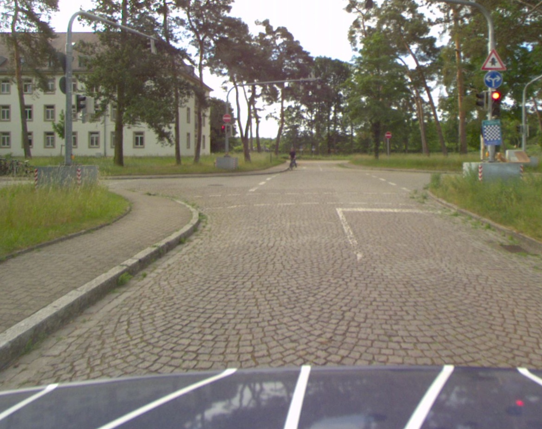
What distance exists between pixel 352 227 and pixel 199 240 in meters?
3.20

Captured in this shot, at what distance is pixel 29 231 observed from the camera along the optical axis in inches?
301

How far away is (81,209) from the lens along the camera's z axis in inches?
372

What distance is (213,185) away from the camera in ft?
68.1

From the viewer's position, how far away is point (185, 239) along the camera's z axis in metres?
8.29

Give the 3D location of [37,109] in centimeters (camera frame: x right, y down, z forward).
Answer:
(-3015, -1384, 5652)

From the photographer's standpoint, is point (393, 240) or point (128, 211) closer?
point (393, 240)

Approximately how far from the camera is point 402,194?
15.7 meters

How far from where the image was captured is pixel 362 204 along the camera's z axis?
12754mm

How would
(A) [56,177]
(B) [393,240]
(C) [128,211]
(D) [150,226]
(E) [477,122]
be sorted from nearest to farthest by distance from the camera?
1. (B) [393,240]
2. (D) [150,226]
3. (C) [128,211]
4. (A) [56,177]
5. (E) [477,122]

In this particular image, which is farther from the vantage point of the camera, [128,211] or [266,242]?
[128,211]

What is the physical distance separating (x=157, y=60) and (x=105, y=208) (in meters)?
20.1

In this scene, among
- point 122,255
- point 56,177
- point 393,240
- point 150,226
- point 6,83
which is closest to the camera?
point 122,255

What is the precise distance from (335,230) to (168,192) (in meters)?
10.8

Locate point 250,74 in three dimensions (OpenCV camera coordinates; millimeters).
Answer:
(-1545, -11091, 32604)

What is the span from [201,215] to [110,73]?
19716 mm

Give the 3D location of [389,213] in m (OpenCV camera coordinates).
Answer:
(3.16, -0.03, 10.97)

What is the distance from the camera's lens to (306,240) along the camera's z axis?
7.96m

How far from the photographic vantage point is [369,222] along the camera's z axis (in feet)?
31.9

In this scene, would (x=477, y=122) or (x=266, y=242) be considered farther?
(x=477, y=122)

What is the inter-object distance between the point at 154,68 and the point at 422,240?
24883mm

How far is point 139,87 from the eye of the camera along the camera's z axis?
2972 cm

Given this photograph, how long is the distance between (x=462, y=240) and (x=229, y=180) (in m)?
16.3
